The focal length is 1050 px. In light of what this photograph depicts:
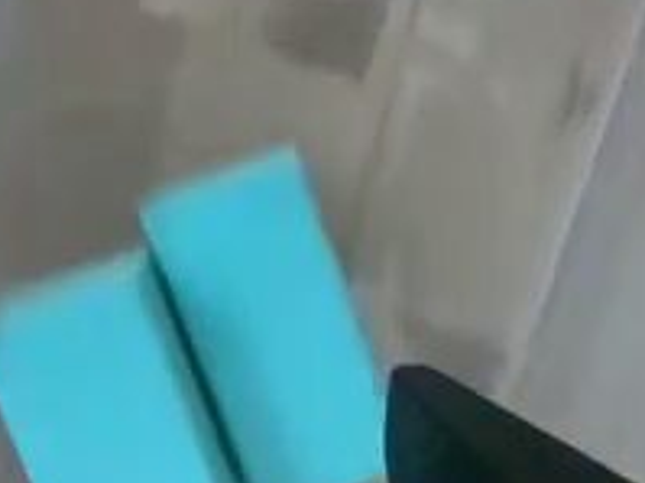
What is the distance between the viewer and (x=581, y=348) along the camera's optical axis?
0.21 meters

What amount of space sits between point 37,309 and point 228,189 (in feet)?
0.12

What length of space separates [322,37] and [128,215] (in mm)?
49

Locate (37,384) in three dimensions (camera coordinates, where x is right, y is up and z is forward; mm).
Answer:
(-47, -23, 167)

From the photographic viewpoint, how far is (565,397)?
0.21 metres

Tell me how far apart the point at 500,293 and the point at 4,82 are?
0.332 ft

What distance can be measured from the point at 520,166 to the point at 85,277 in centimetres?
8.3

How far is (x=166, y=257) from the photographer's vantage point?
0.18m

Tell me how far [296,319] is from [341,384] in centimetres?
1.4

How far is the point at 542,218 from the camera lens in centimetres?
20.3

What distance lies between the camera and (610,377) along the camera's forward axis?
0.21m

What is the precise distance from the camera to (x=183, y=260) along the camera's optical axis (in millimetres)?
179

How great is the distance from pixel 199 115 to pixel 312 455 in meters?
0.07

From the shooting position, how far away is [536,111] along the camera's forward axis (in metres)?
0.20

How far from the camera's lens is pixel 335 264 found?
0.18m

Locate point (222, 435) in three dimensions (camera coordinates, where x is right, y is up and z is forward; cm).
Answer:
(-1.8, -3.4, 18.5)

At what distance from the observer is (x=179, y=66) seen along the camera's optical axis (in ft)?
0.63

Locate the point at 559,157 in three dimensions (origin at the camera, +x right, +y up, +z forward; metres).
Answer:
(0.042, 0.016, 0.201)
